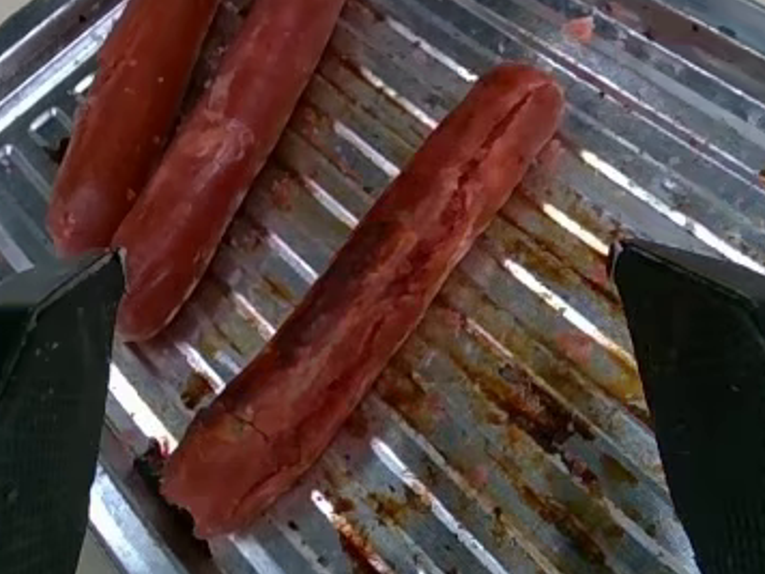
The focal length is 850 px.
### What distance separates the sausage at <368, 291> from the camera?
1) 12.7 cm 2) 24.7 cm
1) 12.7 cm

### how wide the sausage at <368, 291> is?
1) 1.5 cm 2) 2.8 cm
1) 1.5 cm

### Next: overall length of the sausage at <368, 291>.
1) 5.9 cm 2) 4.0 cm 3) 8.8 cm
3) 8.8 cm

